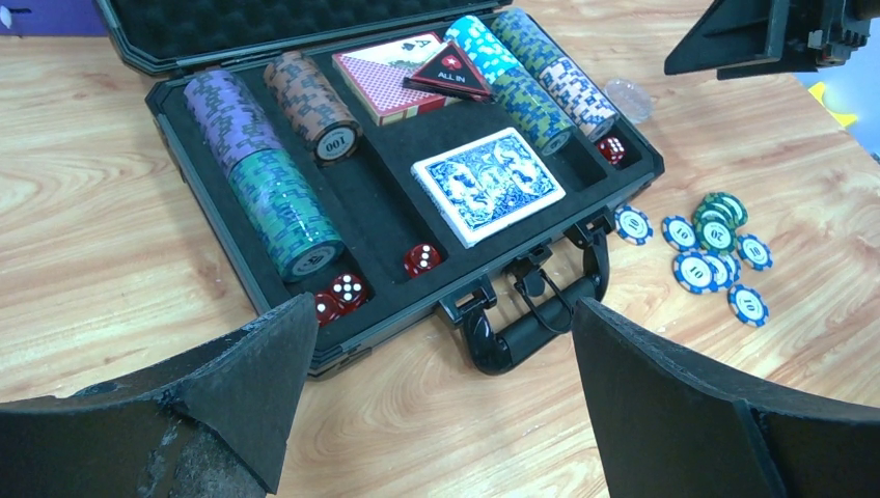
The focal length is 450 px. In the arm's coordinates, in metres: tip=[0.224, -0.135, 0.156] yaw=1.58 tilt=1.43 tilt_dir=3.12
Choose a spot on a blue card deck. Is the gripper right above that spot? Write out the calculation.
Blue card deck: pixel (490, 184)
Where the gripper would land: (385, 402)
Error right in the picture ≈ 0.051 m
Error up in the picture ≈ 0.132 m
Picture right, in the arm's axes = (cos(yaw), sin(yaw)) = (cos(1.58), sin(1.58)) = (-0.009, 1.000)
Picture up, in the arm's axes = (-sin(yaw), cos(yaw)) = (-1.000, -0.009)
Move = error right * picture right + error up * picture up = 0.051 * (-0.009, 1.000) + 0.132 * (-1.000, -0.009) = (-0.132, 0.050) m
New position = tip + move = (0.224, -0.135) + (-0.132, 0.050) = (0.092, -0.085) m
Length of the move = sqrt((-0.132)^2 + 0.050^2) = 0.141 m
Lined up (within 0.02 m)? 0.141 >= 0.02, so no
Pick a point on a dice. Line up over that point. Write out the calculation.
Dice: pixel (422, 258)
Where the gripper would land: (385, 402)
Error right in the picture ≈ 0.011 m
Error up in the picture ≈ 0.076 m
Picture right, in the arm's axes = (cos(yaw), sin(yaw)) = (cos(1.58), sin(1.58)) = (-0.009, 1.000)
Picture up, in the arm's axes = (-sin(yaw), cos(yaw)) = (-1.000, -0.009)
Move = error right * picture right + error up * picture up = 0.011 * (-0.009, 1.000) + 0.076 * (-1.000, -0.009) = (-0.076, 0.010) m
New position = tip + move = (0.224, -0.135) + (-0.076, 0.010) = (0.148, -0.125) m
Length of the move = sqrt((-0.076)^2 + 0.010^2) = 0.077 m
Lined up to begin with (within 0.02 m)? 0.077 >= 0.02, so no
